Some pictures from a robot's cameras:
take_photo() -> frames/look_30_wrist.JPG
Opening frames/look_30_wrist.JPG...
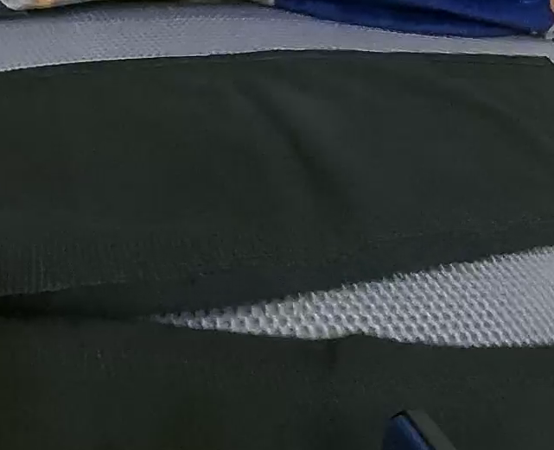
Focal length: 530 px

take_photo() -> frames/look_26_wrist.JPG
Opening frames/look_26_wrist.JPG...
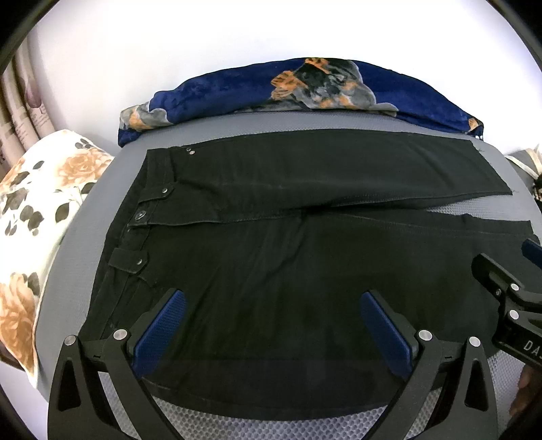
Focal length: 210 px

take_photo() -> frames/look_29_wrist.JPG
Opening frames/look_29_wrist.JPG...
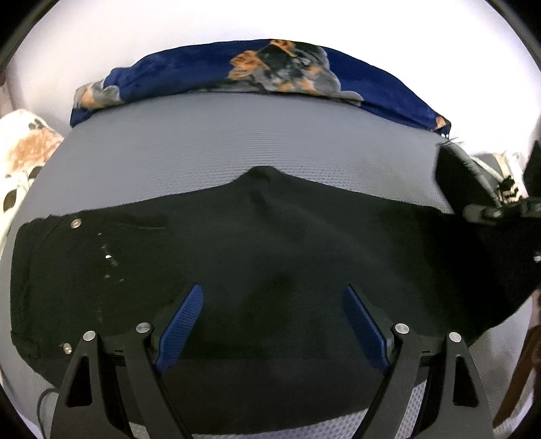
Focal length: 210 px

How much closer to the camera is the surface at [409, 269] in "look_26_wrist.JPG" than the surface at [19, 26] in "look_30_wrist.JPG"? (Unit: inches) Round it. 8 in
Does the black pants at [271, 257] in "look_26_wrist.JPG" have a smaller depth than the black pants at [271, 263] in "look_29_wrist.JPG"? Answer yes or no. no
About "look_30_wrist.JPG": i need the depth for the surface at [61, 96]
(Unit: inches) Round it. approx. 12 in
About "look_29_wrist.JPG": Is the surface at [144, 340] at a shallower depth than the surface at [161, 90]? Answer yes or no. yes
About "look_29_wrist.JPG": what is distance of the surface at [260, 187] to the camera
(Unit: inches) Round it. approx. 8 in
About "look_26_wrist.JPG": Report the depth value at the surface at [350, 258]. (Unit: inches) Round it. approx. 8 in
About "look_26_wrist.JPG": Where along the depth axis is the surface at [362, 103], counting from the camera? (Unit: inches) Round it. approx. 14 in
